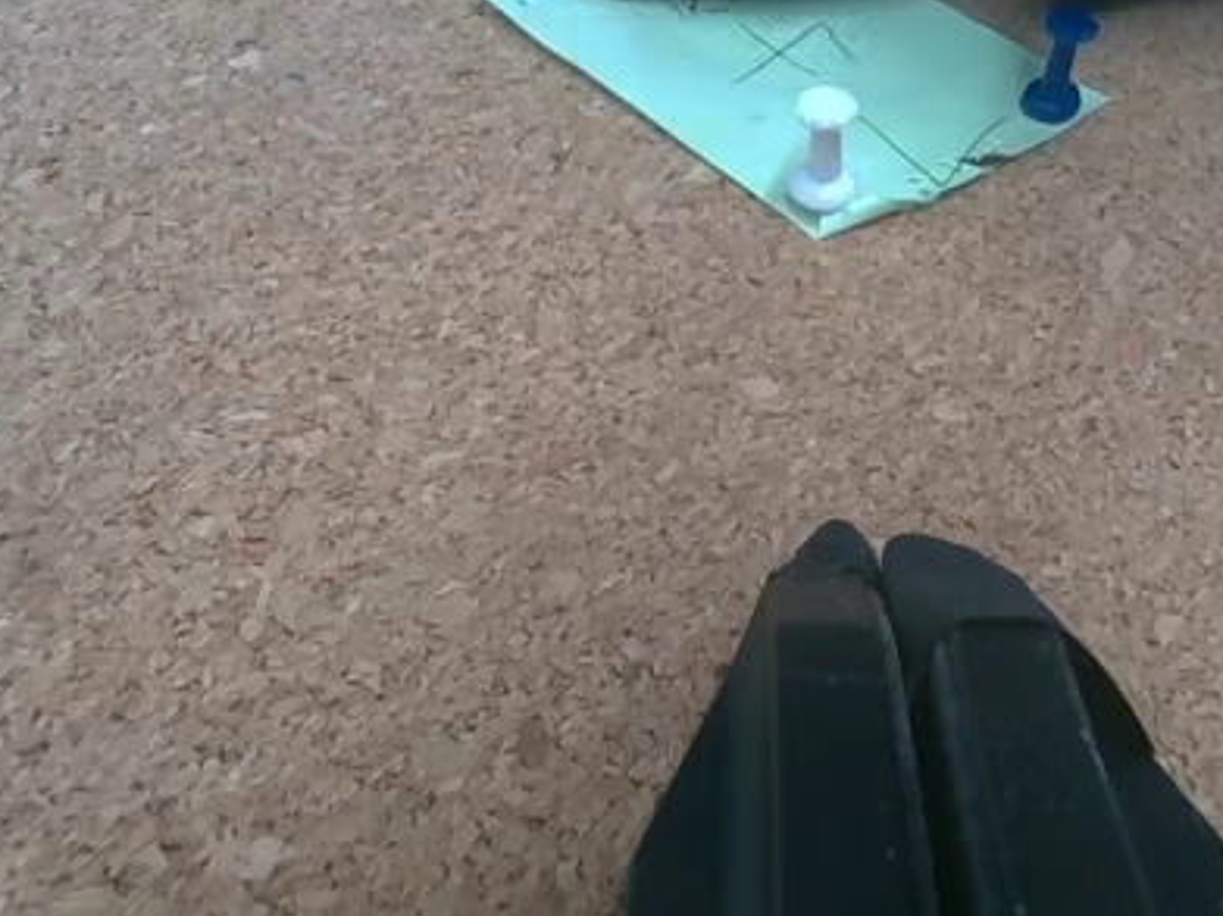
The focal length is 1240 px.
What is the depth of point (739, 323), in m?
0.128
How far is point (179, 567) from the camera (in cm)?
10.4
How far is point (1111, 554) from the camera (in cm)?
11.2
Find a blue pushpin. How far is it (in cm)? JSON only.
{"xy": [1052, 98], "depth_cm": 15.7}
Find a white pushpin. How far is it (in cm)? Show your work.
Position in the image: (824, 186)
Edge pixels: (821, 210), (826, 85)
Size in pixels = √((826 - 821)² + (210 - 85)²) = 125 px
Physical size ≈ 1.4 cm
Depth = focal length · physical size / size in pixels = 1240 · 1.4 / 125 = 13.9 cm
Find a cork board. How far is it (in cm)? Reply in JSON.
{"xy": [311, 432], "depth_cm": 11.5}
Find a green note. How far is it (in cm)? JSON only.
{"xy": [720, 73], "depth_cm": 15.7}
